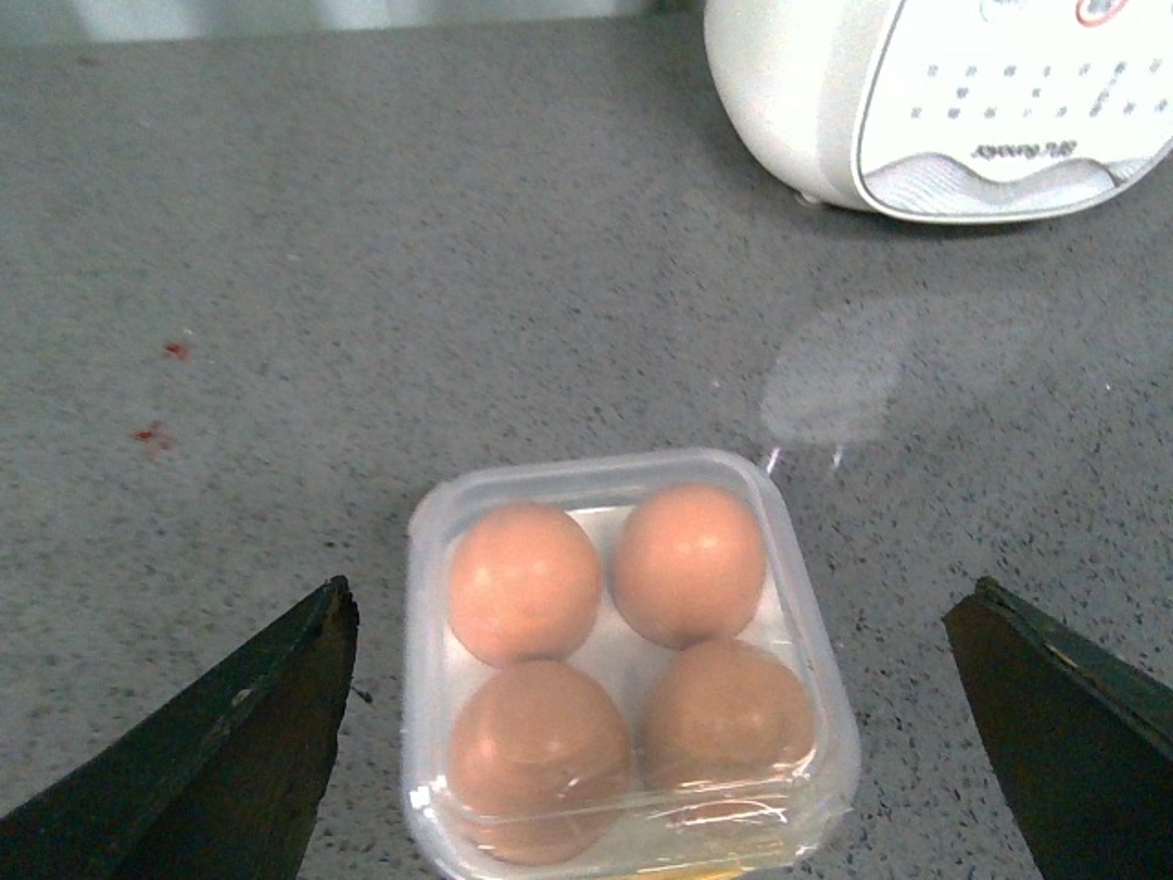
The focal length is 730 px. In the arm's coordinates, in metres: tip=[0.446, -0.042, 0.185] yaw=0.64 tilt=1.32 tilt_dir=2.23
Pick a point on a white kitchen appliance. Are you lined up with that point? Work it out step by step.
White kitchen appliance: pixel (930, 110)
Spot straight below the gripper: (635, 803)
Gap right in the image: about 0.124 m
Gap up in the image: about 0.242 m
Image right, in the arm's axes = (cos(yaw), sin(yaw)) = (cos(0.64), sin(0.64)) = (0.802, 0.597)
Image up, in the arm's axes = (-sin(yaw), cos(yaw)) = (-0.597, 0.802)
Move = gap right * image right + gap up * image up = 0.124 * (0.802, 0.597) + 0.242 * (-0.597, 0.802) = (-0.045, 0.268) m
New position = tip + move = (0.446, -0.042) + (-0.045, 0.268) = (0.401, 0.226) m
Length of the move = sqrt((-0.045)^2 + 0.268^2) = 0.272 m
Lined up (within 0.02 m)? 0.272 >= 0.02, so no
